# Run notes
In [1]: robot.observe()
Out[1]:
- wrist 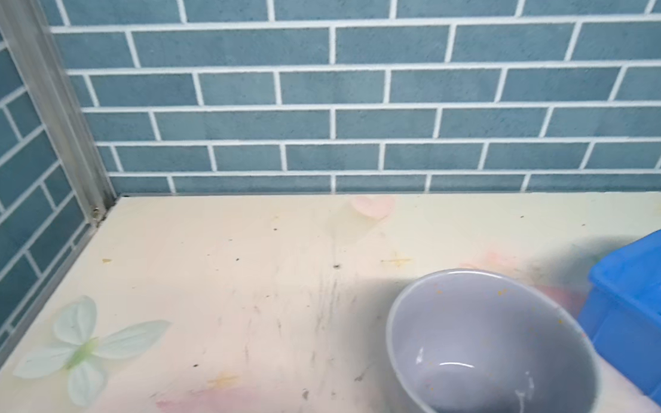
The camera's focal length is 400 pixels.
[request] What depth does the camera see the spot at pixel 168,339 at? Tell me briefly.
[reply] Its depth is about 33.0 cm.
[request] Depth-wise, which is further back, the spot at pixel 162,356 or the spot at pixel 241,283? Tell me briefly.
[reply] I think the spot at pixel 241,283.
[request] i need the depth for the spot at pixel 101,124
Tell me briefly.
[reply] Its depth is about 49.7 cm.
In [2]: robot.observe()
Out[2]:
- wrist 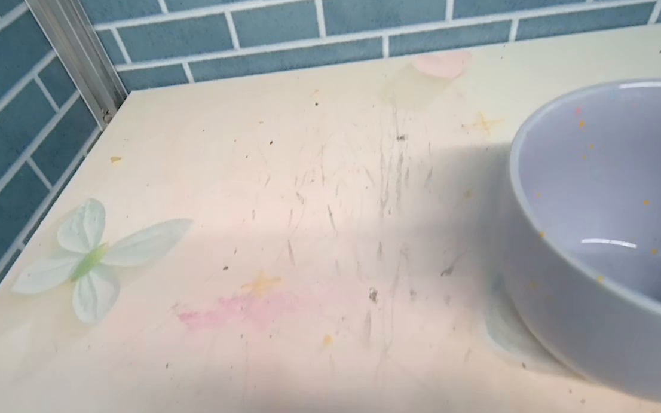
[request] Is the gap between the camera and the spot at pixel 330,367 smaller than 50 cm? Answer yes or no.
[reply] Yes.
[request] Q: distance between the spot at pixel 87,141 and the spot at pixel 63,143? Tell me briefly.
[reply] About 3.1 cm, straight-line.
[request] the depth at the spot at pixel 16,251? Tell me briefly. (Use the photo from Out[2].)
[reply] The depth is 33.9 cm.
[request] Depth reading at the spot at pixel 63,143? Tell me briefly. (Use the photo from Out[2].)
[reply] I'd estimate 40.8 cm.
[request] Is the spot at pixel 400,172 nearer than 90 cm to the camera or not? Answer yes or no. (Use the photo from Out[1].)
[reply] Yes.
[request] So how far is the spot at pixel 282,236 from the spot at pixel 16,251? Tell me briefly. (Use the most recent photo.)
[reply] About 25.5 cm, straight-line.
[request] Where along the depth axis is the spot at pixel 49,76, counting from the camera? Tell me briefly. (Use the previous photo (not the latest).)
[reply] The camera is 44.9 cm from the spot at pixel 49,76.
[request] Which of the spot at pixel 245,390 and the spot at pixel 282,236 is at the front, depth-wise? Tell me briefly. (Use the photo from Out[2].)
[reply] That would be the spot at pixel 245,390.
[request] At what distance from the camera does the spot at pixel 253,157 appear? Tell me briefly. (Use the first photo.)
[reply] Approximately 51.2 cm.
